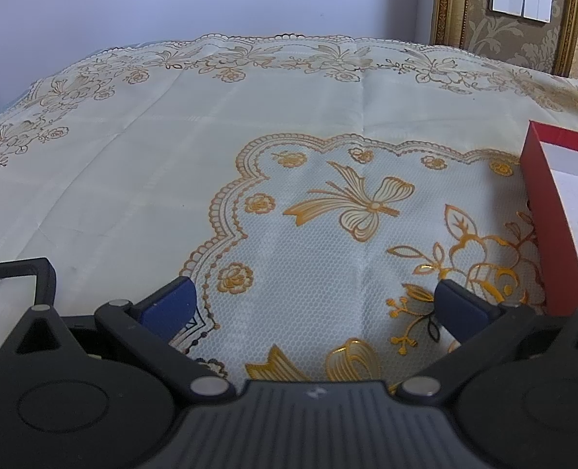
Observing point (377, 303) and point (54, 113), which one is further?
point (54, 113)

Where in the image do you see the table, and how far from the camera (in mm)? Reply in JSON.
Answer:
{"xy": [171, 160], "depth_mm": 246}

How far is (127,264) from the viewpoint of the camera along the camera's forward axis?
0.177m

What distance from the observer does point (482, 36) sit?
62.0 cm

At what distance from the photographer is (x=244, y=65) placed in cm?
38.0

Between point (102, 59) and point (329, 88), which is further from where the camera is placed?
point (102, 59)

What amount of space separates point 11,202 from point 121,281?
0.147 metres

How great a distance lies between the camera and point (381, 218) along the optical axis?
0.193m

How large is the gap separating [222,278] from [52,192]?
16.2cm

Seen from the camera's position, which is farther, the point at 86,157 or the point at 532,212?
the point at 86,157

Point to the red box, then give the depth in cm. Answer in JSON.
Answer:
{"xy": [557, 228], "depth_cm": 14.4}

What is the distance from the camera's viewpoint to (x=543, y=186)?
17.1 cm

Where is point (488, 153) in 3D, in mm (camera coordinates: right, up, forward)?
(152, 59, 240)

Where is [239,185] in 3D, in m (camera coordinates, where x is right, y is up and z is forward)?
(-0.031, 0.030, 0.222)

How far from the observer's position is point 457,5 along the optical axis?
0.569 metres

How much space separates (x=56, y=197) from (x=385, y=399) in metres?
0.252

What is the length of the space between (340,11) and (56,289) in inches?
30.49

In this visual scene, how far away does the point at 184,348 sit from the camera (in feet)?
0.467

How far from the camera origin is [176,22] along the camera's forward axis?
693 millimetres
